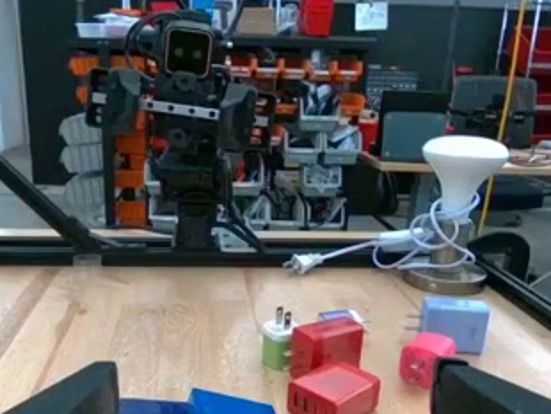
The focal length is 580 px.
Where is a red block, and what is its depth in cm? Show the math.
Pixel: (335, 395)
Endpoints: (300, 378), (369, 412)
Size in pixels = √((369 − 300)² + (412 − 378)²) = 77 px
Actual size ≈ 5.7 cm
Depth = focal length × actual size ÷ size in pixels = 580 × 5.7 ÷ 77 = 42.9 cm
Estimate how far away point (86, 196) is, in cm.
282.8
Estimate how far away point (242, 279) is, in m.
0.711
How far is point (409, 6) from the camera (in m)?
4.374
